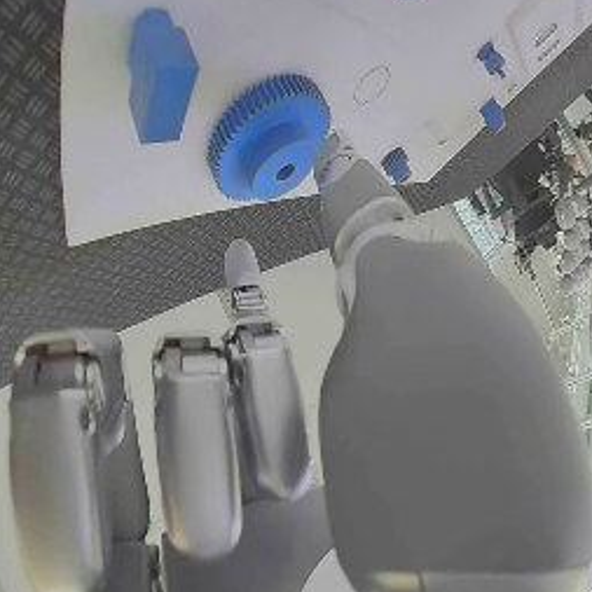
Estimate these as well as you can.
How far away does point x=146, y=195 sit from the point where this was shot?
139 mm.
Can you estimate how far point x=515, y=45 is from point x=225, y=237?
253 mm.
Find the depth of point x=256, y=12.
91 mm.
